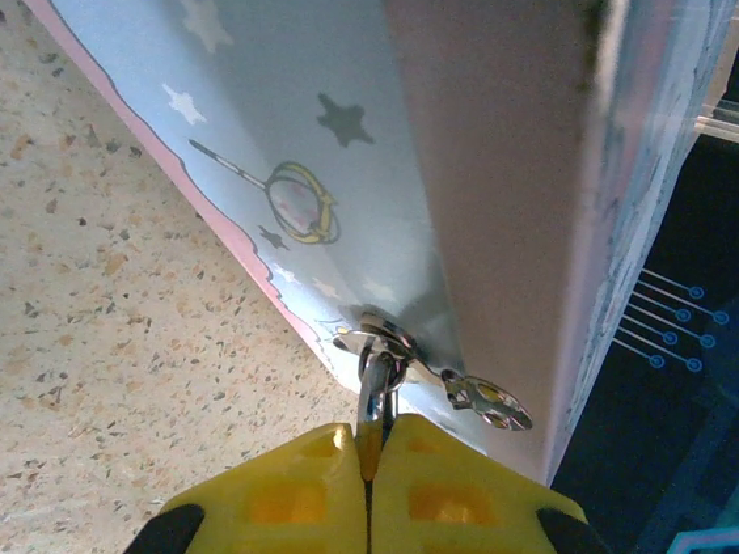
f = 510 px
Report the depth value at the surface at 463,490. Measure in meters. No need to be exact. 0.07
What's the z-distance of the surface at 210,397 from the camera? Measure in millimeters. 160
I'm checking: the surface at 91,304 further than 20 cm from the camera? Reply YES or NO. NO
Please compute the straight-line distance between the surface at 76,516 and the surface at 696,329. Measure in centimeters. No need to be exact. 76
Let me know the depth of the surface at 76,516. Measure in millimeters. 139
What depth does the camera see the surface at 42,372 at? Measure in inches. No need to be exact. 4
